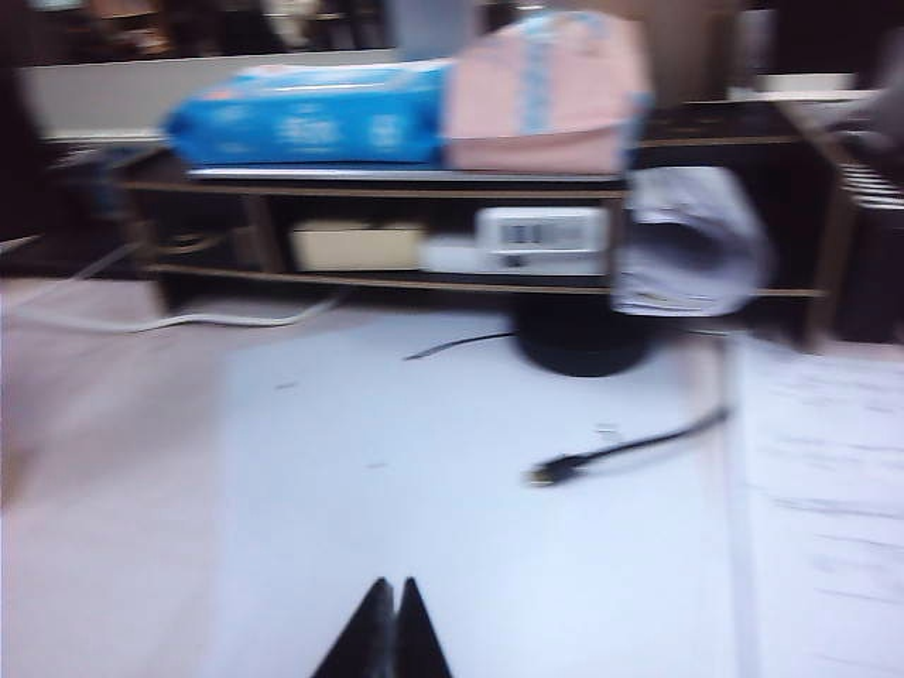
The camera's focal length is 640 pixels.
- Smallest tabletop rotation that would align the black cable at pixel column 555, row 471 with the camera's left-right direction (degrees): 21
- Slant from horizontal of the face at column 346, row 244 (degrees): 90
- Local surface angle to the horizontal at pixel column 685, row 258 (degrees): 22
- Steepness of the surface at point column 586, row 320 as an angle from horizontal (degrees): 2
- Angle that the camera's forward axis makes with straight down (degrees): 59
